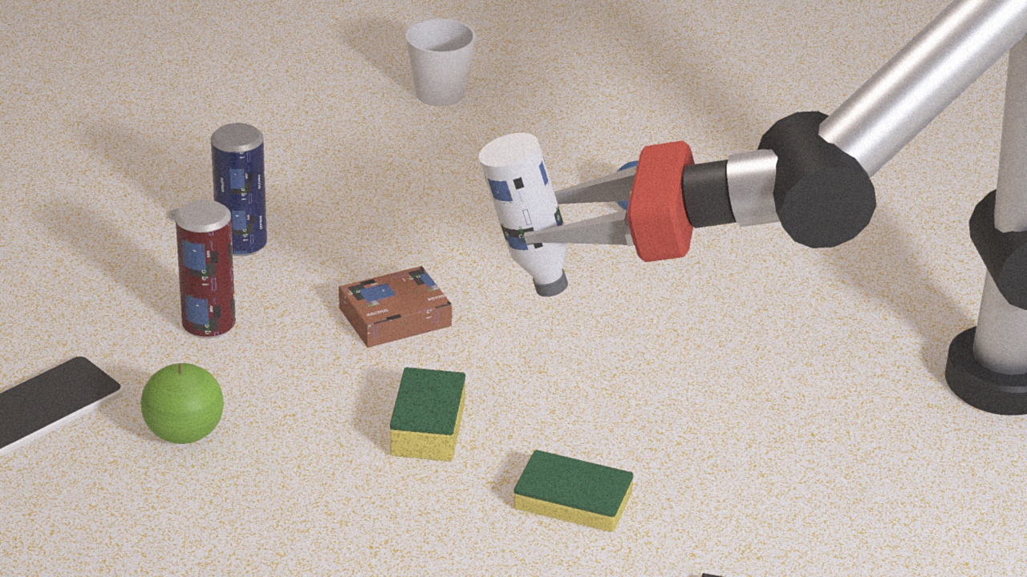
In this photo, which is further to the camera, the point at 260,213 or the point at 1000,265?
the point at 260,213

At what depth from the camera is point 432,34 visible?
2.74 m

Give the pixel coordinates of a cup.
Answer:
[440,59]

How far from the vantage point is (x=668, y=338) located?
7.797ft

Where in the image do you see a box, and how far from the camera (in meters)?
(395,306), 2.360 meters

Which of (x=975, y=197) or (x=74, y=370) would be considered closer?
(x=74, y=370)

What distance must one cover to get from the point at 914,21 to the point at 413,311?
89.2 cm

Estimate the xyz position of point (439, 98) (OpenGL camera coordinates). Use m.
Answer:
(-0.084, 0.216, -2.721)

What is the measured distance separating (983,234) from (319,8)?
3.266ft

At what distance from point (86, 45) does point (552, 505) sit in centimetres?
99.2

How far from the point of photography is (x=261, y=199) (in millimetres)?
2443

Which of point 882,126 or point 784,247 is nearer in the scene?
point 882,126

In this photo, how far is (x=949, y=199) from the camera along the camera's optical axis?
8.531 ft

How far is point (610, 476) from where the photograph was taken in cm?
216.2

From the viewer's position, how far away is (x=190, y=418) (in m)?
2.18

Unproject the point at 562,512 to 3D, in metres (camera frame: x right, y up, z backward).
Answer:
(0.043, -0.201, -2.139)

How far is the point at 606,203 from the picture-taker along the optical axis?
257.3 cm

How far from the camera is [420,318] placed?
2358mm

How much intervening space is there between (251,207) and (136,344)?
19.6cm
